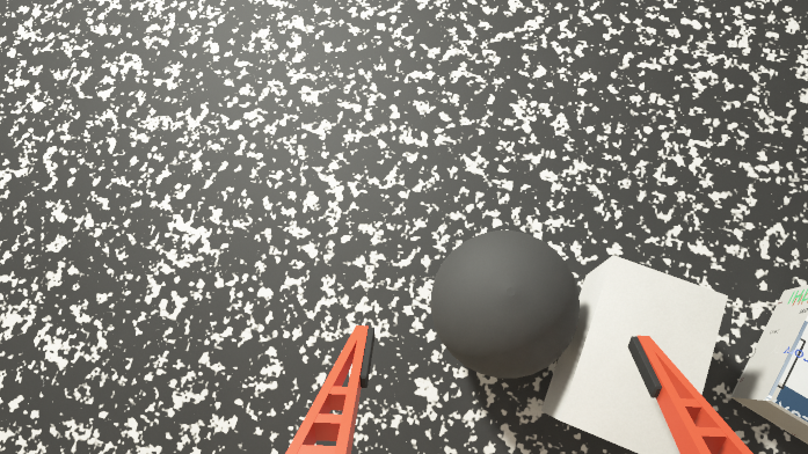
Input: Which is nearer the gripper: the block located at (606, 367), or the ball?
Output: the ball
Input: distance left right from fingers to the spot at (92, 449) (mm)? No need to be exact.
Output: 172 millimetres left
Input: What forward distance along the approach axis separates the fingertips from the spot at (92, 449) (mm)? No need to be exact.
Output: around 13 millimetres
